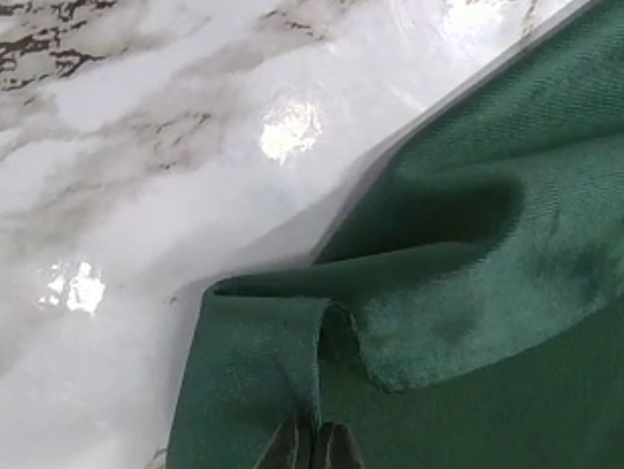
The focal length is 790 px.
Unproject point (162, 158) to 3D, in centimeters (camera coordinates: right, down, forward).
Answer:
(-2.8, -1.4, 15.6)

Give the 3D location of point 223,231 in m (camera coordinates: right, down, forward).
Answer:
(-0.018, 0.000, 0.164)

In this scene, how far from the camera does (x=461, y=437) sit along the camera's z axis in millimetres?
194

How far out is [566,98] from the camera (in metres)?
0.161

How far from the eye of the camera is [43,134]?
150 millimetres

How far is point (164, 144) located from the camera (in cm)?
15.5

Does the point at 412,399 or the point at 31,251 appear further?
the point at 412,399

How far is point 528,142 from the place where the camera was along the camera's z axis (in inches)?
6.38

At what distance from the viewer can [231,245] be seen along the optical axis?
0.166 meters

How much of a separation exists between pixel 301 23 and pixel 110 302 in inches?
2.65

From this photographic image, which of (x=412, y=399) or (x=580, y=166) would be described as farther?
(x=412, y=399)

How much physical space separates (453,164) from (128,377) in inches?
3.28

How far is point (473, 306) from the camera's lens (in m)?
0.170

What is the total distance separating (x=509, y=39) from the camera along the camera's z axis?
15.9cm

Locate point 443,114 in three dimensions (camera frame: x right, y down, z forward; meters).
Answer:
(0.027, -0.024, 0.163)

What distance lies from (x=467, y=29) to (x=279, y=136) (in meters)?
0.042

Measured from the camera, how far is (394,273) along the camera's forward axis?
160 mm

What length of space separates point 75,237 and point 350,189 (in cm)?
5.5

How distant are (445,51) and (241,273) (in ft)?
0.199

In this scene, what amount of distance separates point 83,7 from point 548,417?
14.1 centimetres
